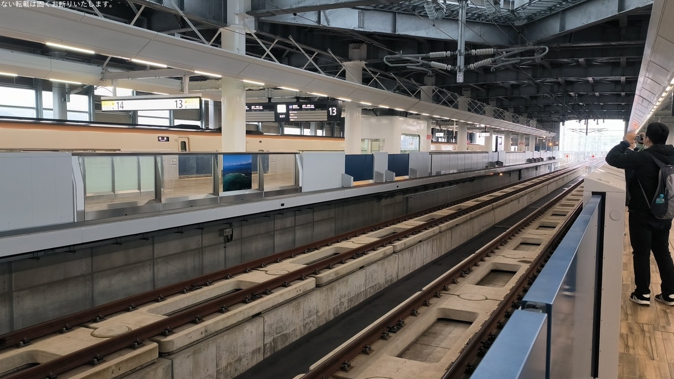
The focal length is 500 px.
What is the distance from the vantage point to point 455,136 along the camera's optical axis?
5188 centimetres

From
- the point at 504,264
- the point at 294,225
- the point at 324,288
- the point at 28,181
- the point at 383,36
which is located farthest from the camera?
the point at 383,36

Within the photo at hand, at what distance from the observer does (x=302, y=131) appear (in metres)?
47.2

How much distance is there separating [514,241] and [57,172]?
1110 cm

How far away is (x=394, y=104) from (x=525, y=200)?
7.78 m

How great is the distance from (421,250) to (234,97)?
7.87 meters

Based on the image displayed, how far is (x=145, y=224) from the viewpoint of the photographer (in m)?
8.67

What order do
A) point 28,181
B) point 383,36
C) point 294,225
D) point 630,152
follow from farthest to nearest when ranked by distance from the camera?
point 383,36
point 294,225
point 28,181
point 630,152

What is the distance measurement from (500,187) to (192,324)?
90.4 feet

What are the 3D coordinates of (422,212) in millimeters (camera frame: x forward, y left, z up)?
(18114, -3091, -844)

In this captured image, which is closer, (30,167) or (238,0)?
(30,167)

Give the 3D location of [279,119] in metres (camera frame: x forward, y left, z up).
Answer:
(26.51, 3.08, 3.75)

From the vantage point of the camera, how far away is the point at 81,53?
1879 cm

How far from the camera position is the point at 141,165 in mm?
9245

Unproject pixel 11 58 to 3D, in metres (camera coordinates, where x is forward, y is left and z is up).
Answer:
(15.09, 10.00, 4.01)

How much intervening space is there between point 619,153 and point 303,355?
16.8 ft

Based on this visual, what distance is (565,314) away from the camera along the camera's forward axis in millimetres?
2364

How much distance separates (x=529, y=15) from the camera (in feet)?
53.4

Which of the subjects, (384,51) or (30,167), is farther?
(384,51)

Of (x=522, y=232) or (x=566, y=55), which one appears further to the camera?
(x=566, y=55)

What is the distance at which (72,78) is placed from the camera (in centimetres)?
1759

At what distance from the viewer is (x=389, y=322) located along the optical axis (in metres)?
7.24

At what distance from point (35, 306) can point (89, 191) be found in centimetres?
199
